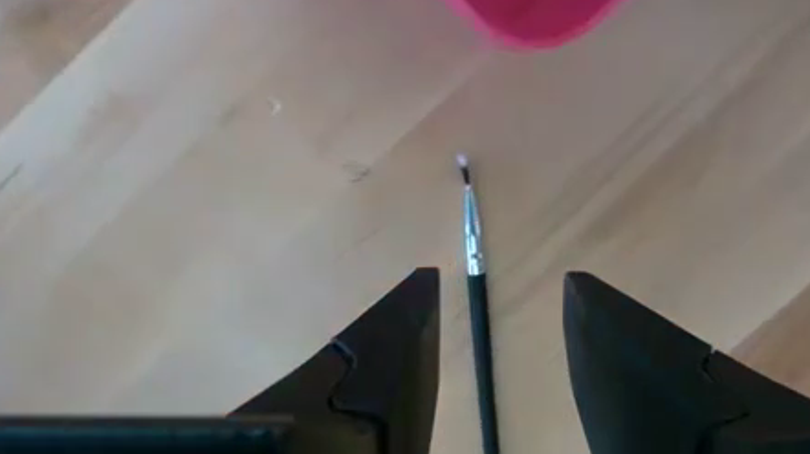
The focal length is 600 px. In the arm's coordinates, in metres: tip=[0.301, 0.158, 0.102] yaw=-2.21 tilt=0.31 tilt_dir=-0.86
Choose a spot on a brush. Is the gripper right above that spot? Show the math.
Brush: pixel (477, 310)
Where the gripper would land: (461, 249)
Error right in the picture ≈ 0.006 m
Error up in the picture ≈ -0.022 m
Picture right, in the arm's axes = (cos(yaw), sin(yaw)) = (cos(-2.21), sin(-2.21)) = (-0.597, -0.803)
Picture up, in the arm's axes = (-sin(yaw), cos(yaw)) = (0.803, -0.597)
Move = error right × picture right + error up × picture up = 0.006 × (-0.597, -0.803) + (-0.022) × (0.803, -0.597) = (-0.021, 0.008) m
New position = tip + move = (0.301, 0.158) + (-0.021, 0.008) = (0.280, 0.166) m
Length of the move = √((-0.021)² + 0.008²) = 0.022 m
Lined up (within 0.02 m)? 0.022 ≥ 0.02, so no
